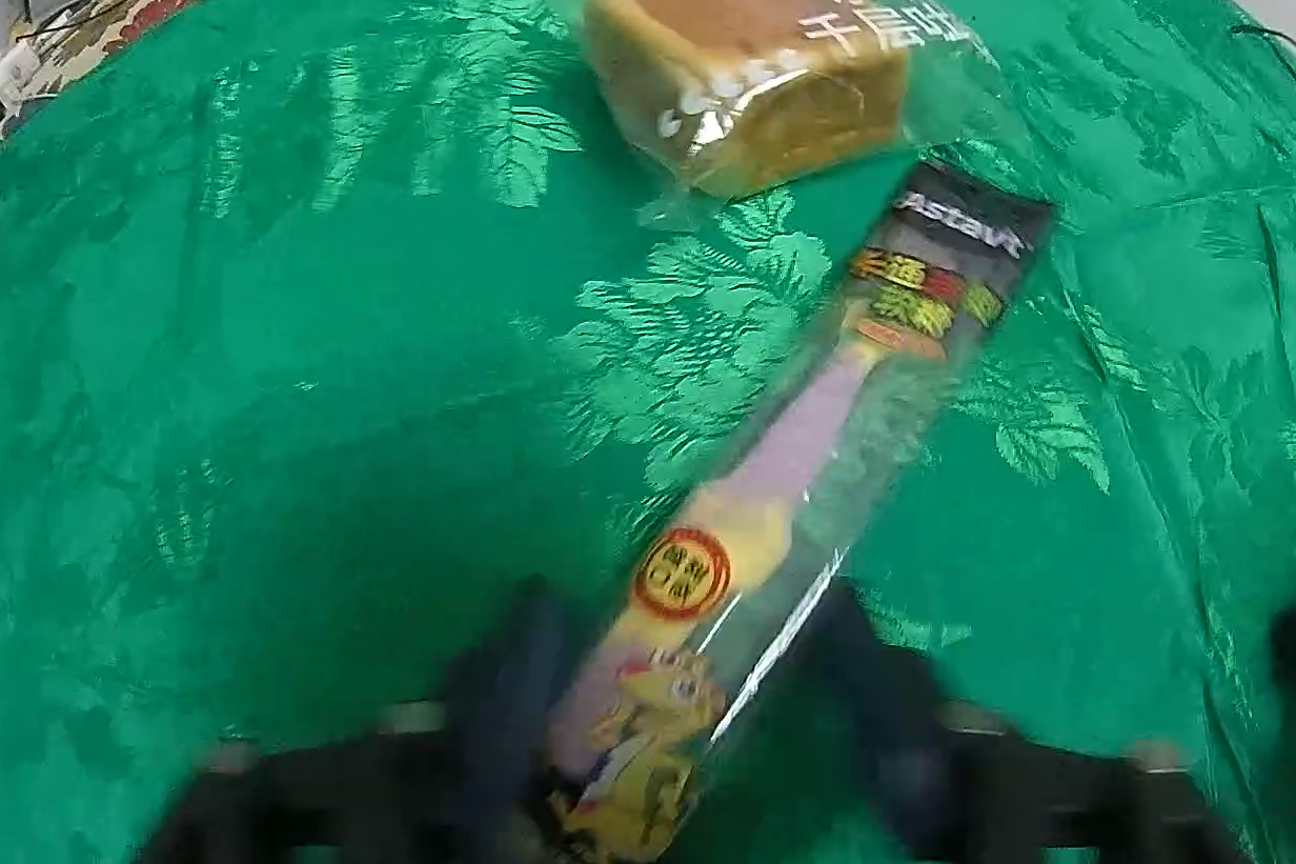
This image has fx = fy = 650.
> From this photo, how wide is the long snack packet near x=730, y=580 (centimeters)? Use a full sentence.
The estimated width of the long snack packet near x=730, y=580 is 2.8 centimeters.
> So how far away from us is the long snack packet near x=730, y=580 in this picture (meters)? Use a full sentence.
The z-distance from the camera to the long snack packet near x=730, y=580 is 0.113 meters.
